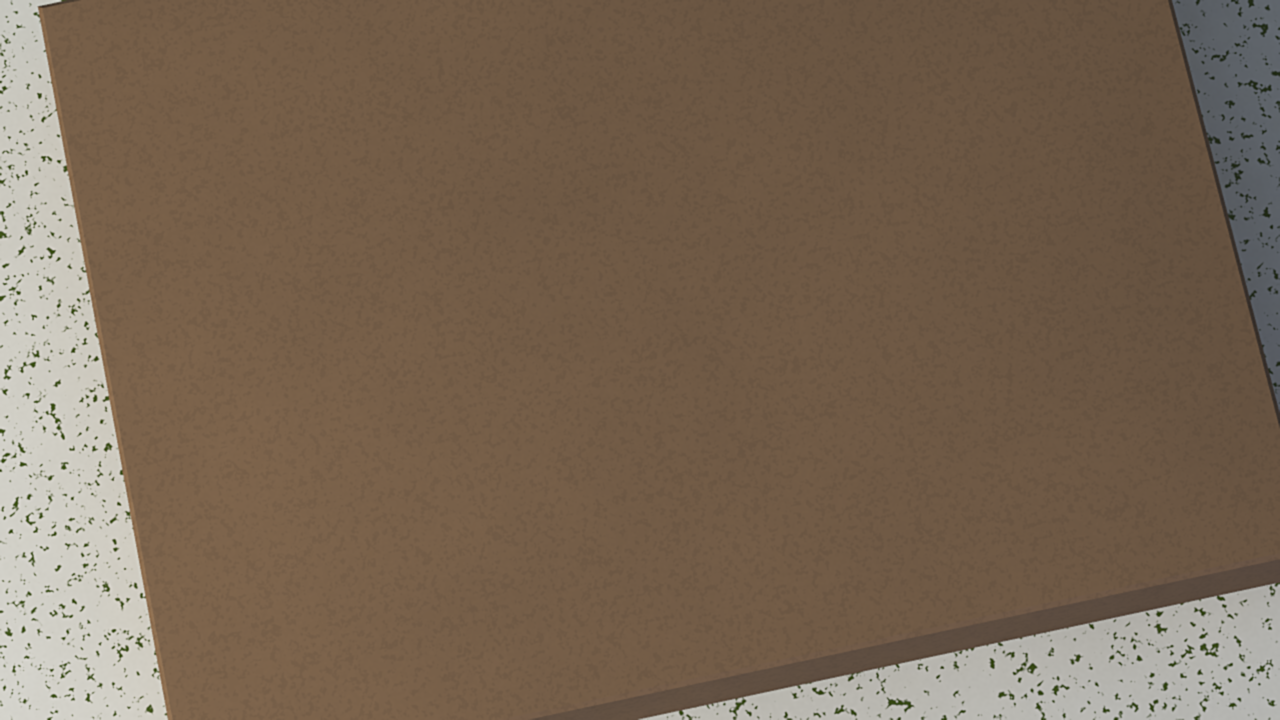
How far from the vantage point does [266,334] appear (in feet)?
1.78

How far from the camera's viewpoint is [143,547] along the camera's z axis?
0.54 m

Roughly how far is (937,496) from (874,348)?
25 mm

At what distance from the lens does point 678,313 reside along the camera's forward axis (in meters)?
0.54

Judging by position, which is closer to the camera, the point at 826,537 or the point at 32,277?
the point at 826,537

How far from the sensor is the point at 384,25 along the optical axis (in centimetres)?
55.4

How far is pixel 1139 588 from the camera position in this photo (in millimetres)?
533

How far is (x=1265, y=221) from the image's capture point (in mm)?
575

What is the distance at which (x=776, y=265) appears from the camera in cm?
54.5

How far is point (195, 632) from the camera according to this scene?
1.747ft

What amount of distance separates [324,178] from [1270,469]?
0.502 feet

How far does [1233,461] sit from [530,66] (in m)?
0.12

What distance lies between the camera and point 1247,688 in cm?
55.8

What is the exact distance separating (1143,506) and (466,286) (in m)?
0.11

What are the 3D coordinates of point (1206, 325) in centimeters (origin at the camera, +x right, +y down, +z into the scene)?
(8.7, -0.5, 54.2)

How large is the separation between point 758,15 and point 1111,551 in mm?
101

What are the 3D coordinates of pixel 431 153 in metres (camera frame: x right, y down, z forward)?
(-0.033, -0.032, 0.549)

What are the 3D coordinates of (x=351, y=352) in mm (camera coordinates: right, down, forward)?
(-45, -1, 542)

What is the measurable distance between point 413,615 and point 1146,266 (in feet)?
0.41

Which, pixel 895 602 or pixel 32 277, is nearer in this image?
pixel 895 602
